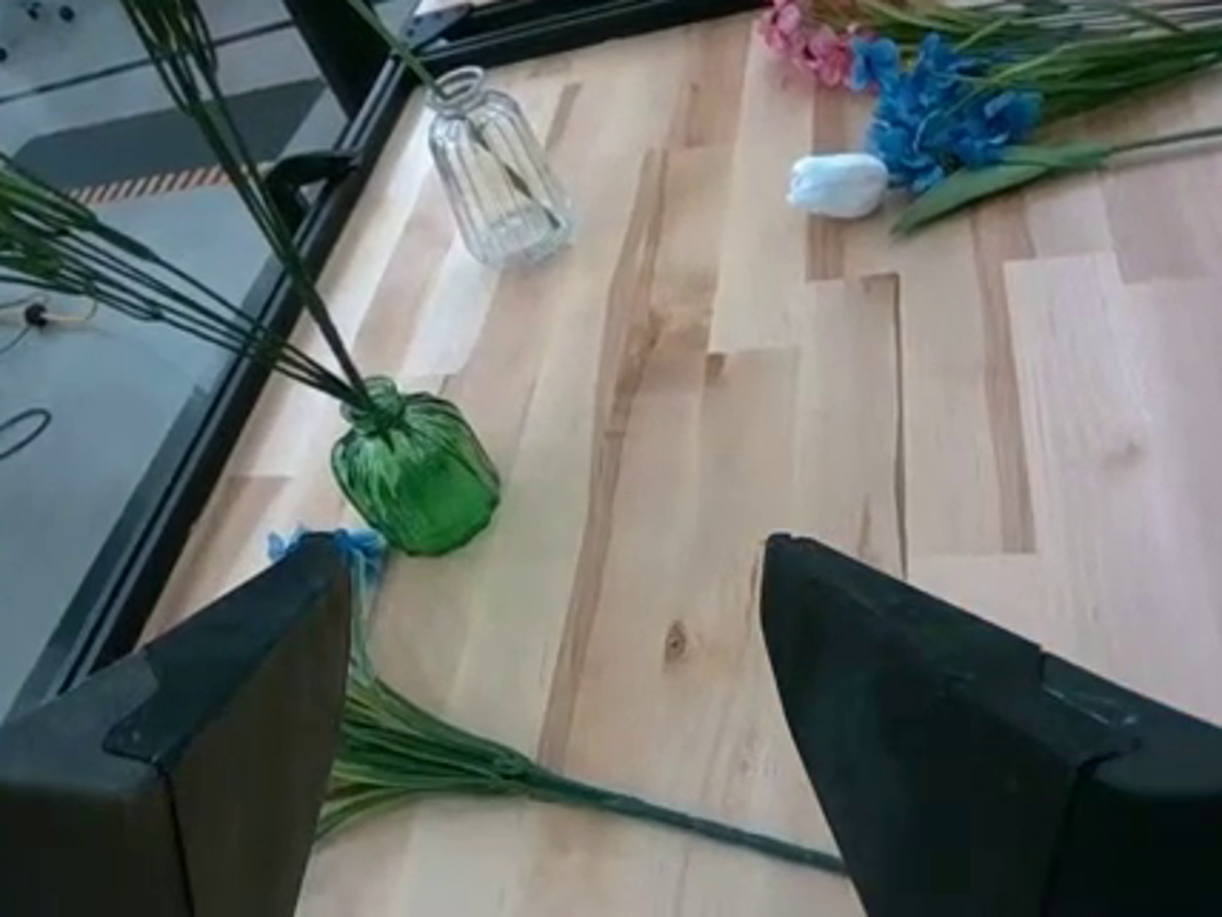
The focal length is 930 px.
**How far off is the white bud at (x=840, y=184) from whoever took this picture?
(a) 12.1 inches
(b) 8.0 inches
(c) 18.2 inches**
c

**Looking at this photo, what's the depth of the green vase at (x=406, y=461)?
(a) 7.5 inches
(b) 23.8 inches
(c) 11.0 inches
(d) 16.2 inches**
d

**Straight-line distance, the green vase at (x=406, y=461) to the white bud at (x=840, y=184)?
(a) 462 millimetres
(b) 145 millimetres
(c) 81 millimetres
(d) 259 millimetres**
d

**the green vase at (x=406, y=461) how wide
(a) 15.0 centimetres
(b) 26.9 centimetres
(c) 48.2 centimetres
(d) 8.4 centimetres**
d

